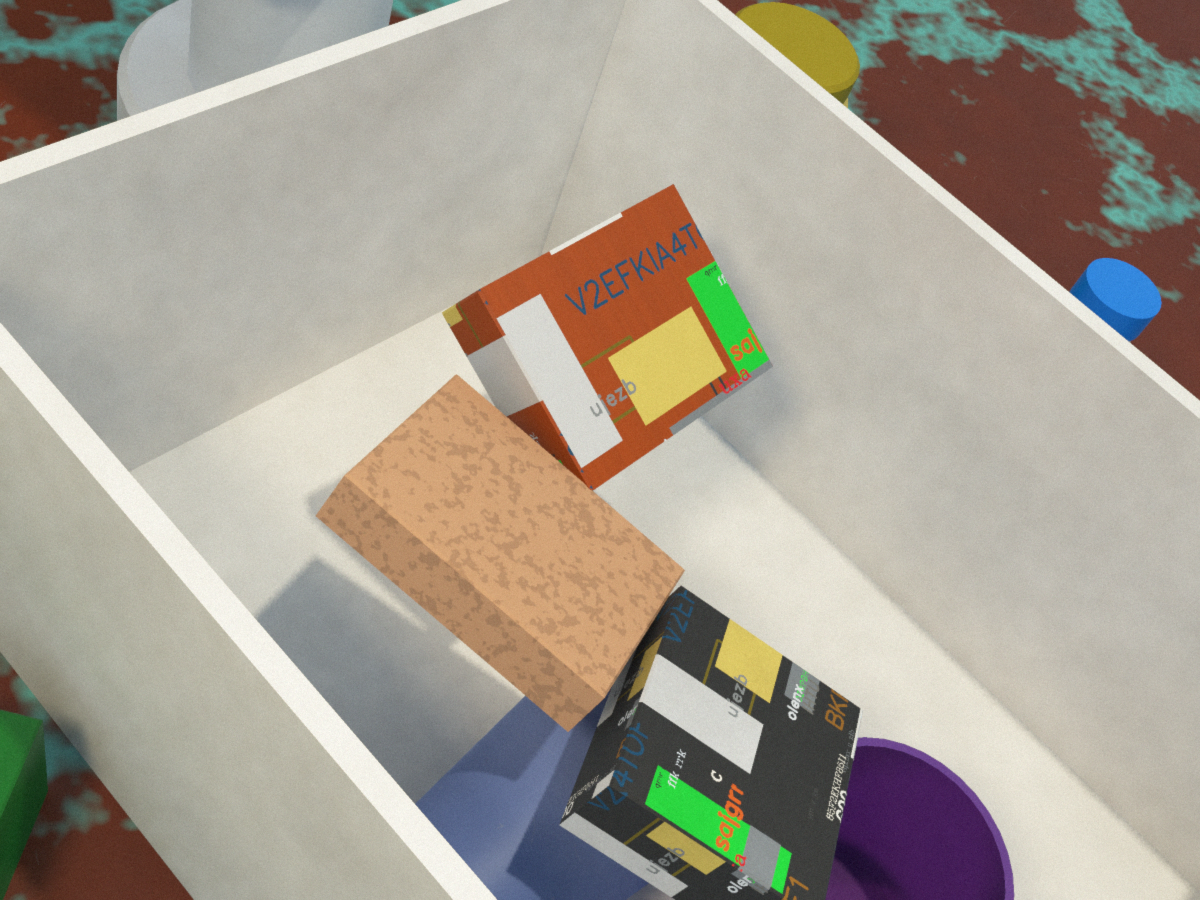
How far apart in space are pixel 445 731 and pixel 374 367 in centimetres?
16.7

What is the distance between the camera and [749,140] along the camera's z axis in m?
0.543

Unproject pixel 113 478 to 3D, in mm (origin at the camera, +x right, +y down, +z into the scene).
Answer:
(-116, 7, 343)

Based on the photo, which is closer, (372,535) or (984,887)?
(372,535)

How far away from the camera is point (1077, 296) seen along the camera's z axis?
0.528 metres

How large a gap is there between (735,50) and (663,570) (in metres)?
0.207

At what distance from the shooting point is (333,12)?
1.878 ft

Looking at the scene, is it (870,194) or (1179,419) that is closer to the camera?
(1179,419)

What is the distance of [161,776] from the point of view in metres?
0.418

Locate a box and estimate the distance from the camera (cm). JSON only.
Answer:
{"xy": [611, 339], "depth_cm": 45.8}

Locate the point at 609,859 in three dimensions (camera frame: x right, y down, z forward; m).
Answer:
(0.003, 0.123, 0.431)

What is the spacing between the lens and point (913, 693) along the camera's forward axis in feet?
1.885

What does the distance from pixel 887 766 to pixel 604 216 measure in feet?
0.884

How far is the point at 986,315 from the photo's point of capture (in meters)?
0.503

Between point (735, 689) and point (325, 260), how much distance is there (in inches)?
9.10

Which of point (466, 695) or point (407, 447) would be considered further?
point (466, 695)

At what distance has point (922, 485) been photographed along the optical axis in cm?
56.1

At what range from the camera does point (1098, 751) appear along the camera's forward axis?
22.01 inches
